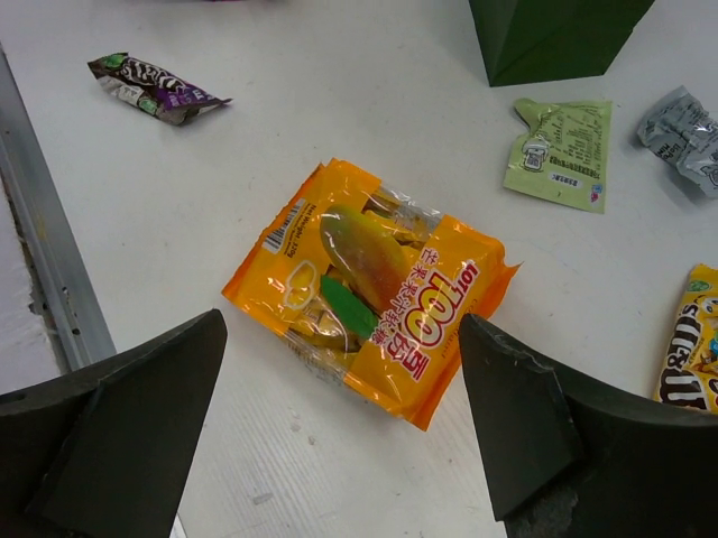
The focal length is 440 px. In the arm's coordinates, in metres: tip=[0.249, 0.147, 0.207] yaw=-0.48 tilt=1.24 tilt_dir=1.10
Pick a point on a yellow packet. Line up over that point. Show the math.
Yellow packet: at (365, 277)
Going straight down, the gripper lands at: (354, 374)
Error right in the image ~ 0.006 m
Error up in the image ~ 0.062 m
Image right, in the arm's axes = (cos(yaw), sin(yaw)) = (cos(-0.48), sin(-0.48)) = (0.887, -0.462)
Image up, in the arm's axes = (-sin(yaw), cos(yaw)) = (0.462, 0.887)
Move = error right * image right + error up * image up = 0.006 * (0.887, -0.462) + 0.062 * (0.462, 0.887) = (0.034, 0.052) m
Goal = tip + move = (0.249, 0.147) + (0.034, 0.052) = (0.283, 0.199) m
Distance to move = sqrt(0.034**2 + 0.052**2) = 0.062 m
Lined up already (within 0.02 m)? 0.062 >= 0.02, so no
